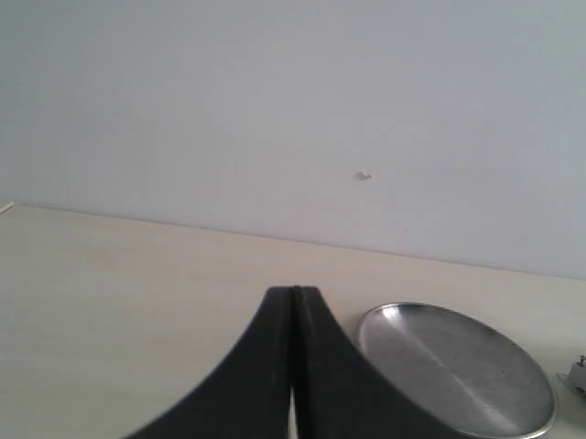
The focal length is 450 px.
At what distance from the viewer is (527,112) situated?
63.4 cm

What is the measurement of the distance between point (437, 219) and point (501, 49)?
253 mm

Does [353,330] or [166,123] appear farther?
[166,123]

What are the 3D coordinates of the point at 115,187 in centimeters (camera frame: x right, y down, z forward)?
(-26.0, -1.8, 67.1)

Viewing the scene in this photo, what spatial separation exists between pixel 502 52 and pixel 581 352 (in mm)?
386

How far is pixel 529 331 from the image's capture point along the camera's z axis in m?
0.56

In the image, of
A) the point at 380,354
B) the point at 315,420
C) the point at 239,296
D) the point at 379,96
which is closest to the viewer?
the point at 315,420

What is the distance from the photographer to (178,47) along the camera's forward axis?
588 millimetres

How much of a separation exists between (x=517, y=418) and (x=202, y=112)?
19.81 inches

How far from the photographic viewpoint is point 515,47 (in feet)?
1.97

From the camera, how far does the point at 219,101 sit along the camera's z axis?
0.62 m

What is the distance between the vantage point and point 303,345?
0.289 ft

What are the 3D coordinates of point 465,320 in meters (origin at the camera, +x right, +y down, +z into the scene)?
(0.207, 0.145, 0.541)

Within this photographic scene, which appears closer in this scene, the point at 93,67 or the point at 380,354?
the point at 380,354

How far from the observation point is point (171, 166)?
0.66 m

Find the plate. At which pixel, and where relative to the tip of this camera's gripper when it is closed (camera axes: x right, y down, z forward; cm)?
(459,376), offset (16.7, 14.7, 33.8)

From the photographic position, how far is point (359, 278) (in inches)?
24.63

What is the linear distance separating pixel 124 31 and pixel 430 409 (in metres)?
0.55
